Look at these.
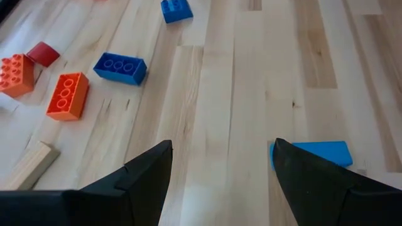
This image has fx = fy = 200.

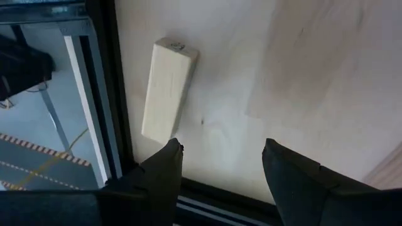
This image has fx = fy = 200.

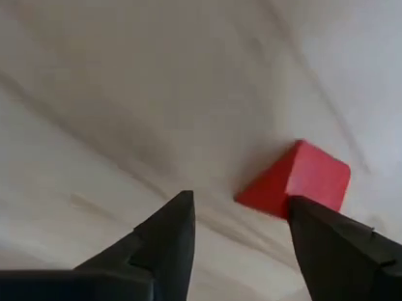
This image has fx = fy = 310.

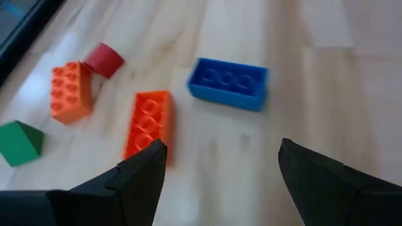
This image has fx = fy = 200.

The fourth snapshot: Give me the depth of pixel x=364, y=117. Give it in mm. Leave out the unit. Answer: 160
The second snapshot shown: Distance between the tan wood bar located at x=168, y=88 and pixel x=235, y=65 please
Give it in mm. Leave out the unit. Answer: 44
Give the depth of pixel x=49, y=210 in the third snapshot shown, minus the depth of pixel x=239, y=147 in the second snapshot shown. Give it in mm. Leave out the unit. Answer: -35
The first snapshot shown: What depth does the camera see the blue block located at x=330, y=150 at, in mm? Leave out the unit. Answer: 205
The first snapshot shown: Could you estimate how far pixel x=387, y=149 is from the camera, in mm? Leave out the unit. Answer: 214
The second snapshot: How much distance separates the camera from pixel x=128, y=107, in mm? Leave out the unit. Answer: 168
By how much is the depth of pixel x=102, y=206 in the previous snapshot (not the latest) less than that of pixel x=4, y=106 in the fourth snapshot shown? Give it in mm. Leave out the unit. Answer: 115
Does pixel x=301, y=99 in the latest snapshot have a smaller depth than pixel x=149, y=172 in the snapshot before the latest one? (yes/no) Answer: no
